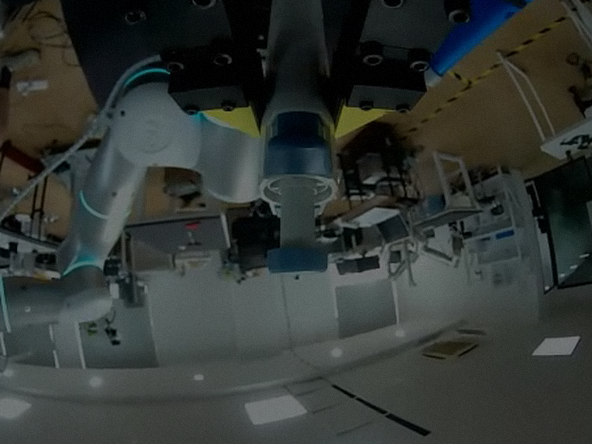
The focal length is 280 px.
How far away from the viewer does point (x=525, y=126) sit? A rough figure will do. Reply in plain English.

The depth of point (x=525, y=126) is 2.2 m.

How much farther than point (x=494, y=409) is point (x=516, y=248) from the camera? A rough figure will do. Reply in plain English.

Point (x=516, y=248) sits deeper in the scene than point (x=494, y=409), by 2.0 m.

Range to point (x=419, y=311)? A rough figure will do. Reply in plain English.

The camera sees point (x=419, y=311) at a depth of 5.6 m.

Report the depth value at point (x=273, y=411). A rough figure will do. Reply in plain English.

Point (x=273, y=411) is at a depth of 2.5 m.

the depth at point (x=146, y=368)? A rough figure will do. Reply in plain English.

The range from the camera to point (x=146, y=368) is 4.2 m.

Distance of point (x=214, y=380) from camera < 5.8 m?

Yep

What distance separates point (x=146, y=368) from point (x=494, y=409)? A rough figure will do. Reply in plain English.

distance from point (x=146, y=368) to point (x=494, y=409) is roughly 5.4 m

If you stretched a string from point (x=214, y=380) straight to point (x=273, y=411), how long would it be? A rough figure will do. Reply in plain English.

Straight-line distance, point (x=214, y=380) to point (x=273, y=411): 1.6 m.

